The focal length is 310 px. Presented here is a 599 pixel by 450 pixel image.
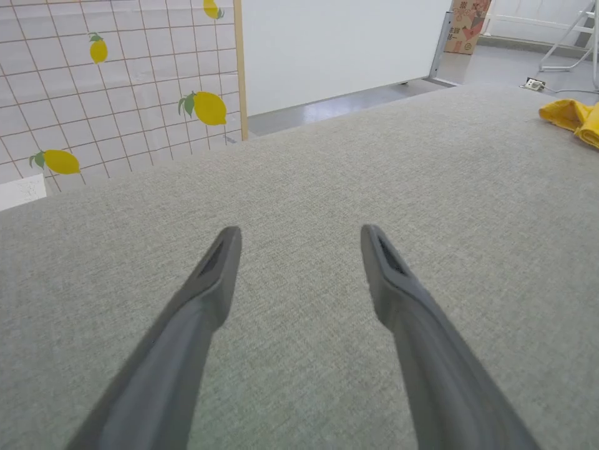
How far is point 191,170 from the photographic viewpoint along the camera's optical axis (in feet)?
0.751

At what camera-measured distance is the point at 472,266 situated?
0.161 meters

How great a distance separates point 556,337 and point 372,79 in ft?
4.363

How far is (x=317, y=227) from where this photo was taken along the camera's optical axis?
17.8 centimetres

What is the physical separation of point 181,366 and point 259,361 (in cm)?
5.9

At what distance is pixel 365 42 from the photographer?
1128 millimetres

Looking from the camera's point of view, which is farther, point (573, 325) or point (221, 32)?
point (221, 32)

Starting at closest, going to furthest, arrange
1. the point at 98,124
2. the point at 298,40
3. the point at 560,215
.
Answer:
the point at 560,215 → the point at 98,124 → the point at 298,40

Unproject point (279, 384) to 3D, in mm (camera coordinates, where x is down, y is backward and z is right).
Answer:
(58, -111, -7)

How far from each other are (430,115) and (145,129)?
592 mm

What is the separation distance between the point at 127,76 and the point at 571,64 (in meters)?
3.051

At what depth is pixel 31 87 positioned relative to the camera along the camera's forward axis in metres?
0.494

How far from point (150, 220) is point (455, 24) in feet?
9.023

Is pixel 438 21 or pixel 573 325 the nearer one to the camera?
pixel 573 325

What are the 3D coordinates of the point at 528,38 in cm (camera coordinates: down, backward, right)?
(-159.9, -252.9, 196.4)

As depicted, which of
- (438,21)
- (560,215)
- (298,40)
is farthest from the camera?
(438,21)

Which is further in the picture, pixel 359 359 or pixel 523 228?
pixel 523 228

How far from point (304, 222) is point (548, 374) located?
5.05 inches

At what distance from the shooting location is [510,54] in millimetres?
2388

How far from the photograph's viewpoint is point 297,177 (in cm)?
22.1

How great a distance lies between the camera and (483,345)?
0.419 ft

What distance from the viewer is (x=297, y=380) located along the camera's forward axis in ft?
0.369

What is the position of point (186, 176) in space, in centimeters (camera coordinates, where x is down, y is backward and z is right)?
(-3.6, -22.1, -8.3)
